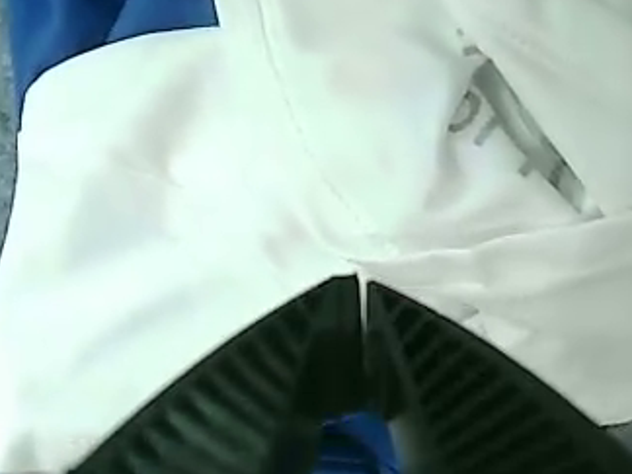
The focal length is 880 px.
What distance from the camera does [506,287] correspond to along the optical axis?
0.22 m

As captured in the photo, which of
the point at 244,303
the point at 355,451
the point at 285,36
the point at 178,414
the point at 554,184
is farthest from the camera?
the point at 355,451

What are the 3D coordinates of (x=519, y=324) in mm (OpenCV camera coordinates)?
(54, 23, 231)

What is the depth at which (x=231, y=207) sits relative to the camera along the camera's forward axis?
0.25 m

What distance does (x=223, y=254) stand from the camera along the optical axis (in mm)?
256

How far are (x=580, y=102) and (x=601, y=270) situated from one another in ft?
0.14

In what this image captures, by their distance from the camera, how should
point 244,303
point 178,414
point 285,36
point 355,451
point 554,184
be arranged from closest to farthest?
1. point 178,414
2. point 554,184
3. point 285,36
4. point 244,303
5. point 355,451

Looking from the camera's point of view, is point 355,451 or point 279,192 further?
point 355,451

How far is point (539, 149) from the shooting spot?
0.707 feet

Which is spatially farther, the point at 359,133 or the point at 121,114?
the point at 121,114

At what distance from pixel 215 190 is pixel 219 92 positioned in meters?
0.03

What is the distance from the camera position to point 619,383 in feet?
0.79

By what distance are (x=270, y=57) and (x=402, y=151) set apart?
0.05 meters

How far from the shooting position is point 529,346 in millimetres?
234

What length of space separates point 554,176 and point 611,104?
23 millimetres

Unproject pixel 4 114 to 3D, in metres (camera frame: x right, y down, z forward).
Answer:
(-0.113, -0.046, 0.334)

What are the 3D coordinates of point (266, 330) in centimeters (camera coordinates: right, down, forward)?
(-0.6, 1.2, 11.9)

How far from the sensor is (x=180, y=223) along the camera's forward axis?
10.23 inches

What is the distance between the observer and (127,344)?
259 millimetres

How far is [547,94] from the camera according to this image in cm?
20.8

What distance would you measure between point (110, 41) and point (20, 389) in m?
0.10

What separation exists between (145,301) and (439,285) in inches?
3.43

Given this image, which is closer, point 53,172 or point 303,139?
point 303,139
